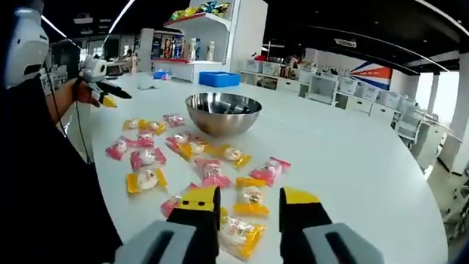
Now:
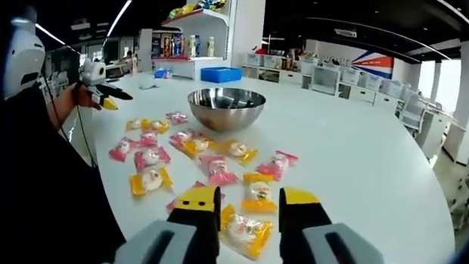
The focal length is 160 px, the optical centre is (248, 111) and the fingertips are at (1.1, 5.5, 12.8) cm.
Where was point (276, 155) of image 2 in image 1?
[270, 161]
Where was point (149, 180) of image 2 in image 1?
[144, 179]
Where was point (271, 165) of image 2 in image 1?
[264, 170]
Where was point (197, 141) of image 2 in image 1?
[193, 144]
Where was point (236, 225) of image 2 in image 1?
[228, 227]
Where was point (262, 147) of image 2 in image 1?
[256, 153]
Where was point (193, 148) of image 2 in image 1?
[189, 151]
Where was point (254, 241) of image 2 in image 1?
[245, 243]
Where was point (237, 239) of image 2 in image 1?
[229, 240]
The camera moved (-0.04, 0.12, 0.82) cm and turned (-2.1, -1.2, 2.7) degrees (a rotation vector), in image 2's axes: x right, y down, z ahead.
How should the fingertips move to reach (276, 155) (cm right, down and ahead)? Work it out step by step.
In image 1: (270, 161)
Lens distortion: small
With the camera's turn undone = (270, 161) rotated by (2.1, 1.2, -2.7) degrees = (275, 154)
Shift in x = 275 - 276 = -1 px, too small to triangulate
Depth by eye ≈ 31.2 cm
Right of the camera ≈ 5.7 cm
Down from the camera ≈ 8.9 cm
Offset = (right, down, depth) - fingertips = (5.7, 8.9, 31.2) - (1.1, 5.5, 12.8) = (4.6, 3.4, 18.4) cm
Between the fingers? no
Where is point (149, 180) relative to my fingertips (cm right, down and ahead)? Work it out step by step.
In image 1: (144, 179)
Lens distortion: too large to triangulate
Depth by eye ≈ 19.7 cm
Right of the camera ≈ -15.5 cm
Down from the camera ≈ 10.8 cm
Offset = (right, down, depth) - fingertips = (-15.5, 10.8, 19.7) - (1.1, 5.5, 12.8) = (-16.6, 5.3, 6.9) cm
Between the fingers? no
